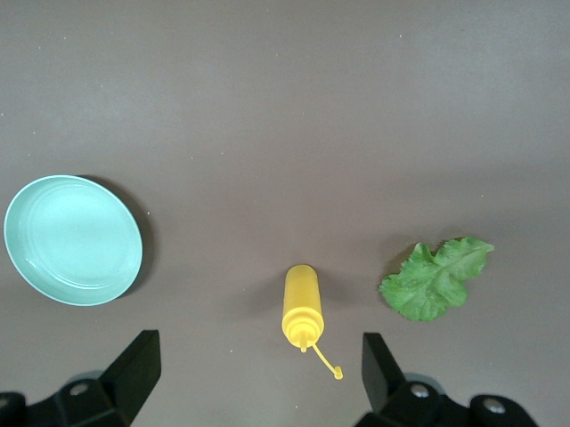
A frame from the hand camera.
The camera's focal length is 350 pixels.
Scanning the picture left to right like English text, which would you reach first, the leaf seen at (428, 285) or the yellow bottle seen at (304, 324)? the yellow bottle
If the robot exchanged the positions of the leaf seen at (428, 285) and the yellow bottle seen at (304, 324), would the yellow bottle seen at (304, 324) appear on the right or left of the leaf seen at (428, 285)? right
